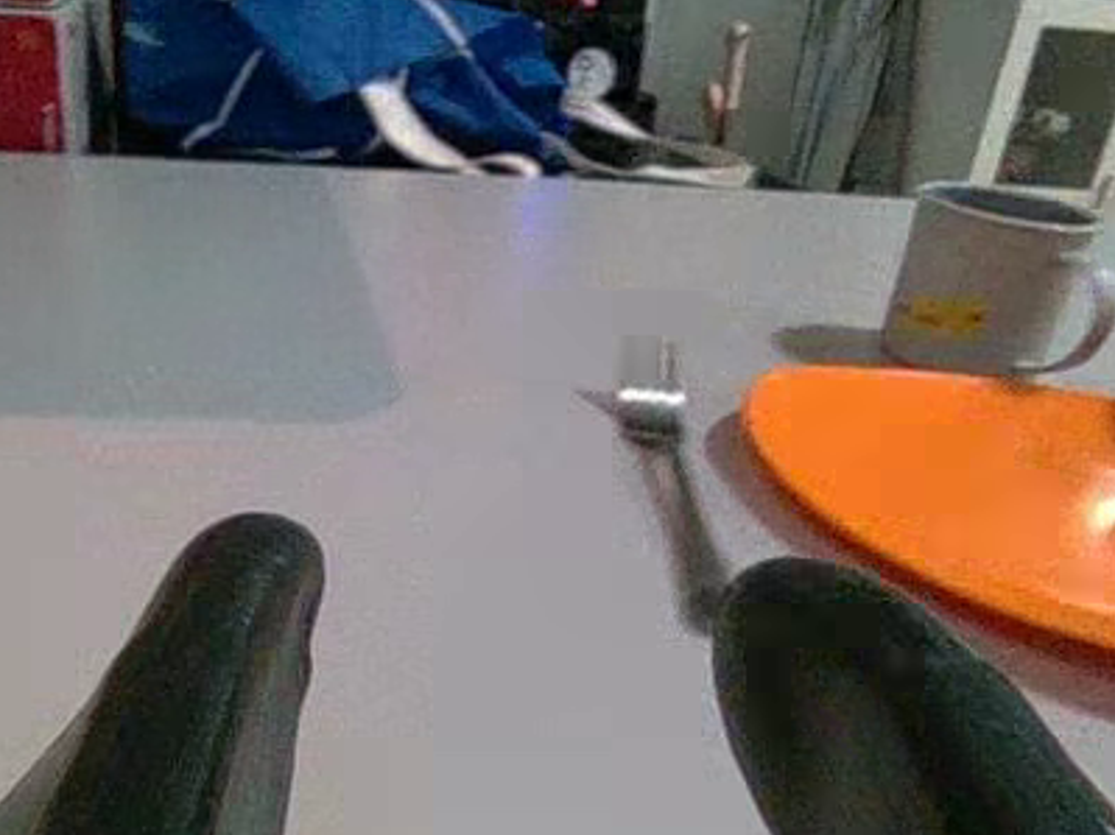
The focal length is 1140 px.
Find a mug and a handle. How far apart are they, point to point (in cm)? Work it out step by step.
Mug: at (996, 269), depth ≈ 50.9 cm
Handle: at (1099, 283), depth ≈ 49.0 cm
Difference in the image plane ≈ 3.7 cm
Depth difference = 50.9 − 49.0 = 1.9 cm
Straight-line distance = √(difference in the image plane² + depth difference²) = √(3.7² + 1.9²) = 4.2 cm
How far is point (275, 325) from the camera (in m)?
0.520
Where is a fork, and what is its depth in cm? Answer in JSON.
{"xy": [646, 400], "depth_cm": 44.8}
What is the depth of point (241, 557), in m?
0.093
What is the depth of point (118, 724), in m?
0.070
